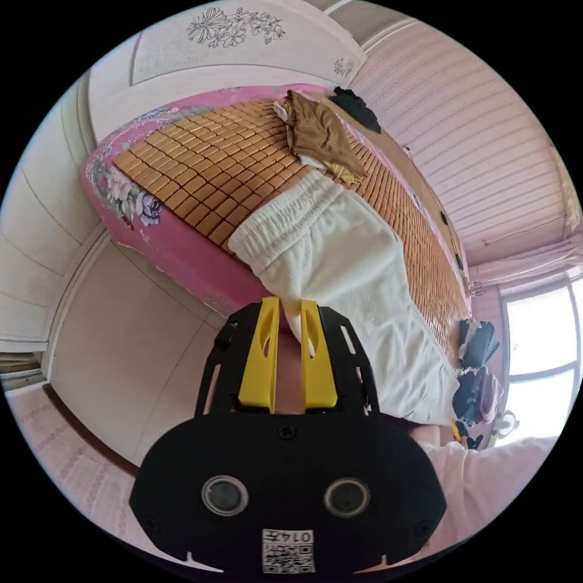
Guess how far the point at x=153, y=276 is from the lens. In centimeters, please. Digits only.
57.3
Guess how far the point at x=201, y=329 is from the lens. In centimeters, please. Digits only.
64.4
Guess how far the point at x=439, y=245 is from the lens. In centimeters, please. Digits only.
77.6
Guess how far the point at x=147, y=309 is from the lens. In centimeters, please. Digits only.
54.1
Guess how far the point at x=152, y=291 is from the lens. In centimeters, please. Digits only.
56.4
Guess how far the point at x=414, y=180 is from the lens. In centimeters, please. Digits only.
87.8
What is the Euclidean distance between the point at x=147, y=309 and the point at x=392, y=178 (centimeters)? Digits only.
123.0
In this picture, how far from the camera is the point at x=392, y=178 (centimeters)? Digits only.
61.1
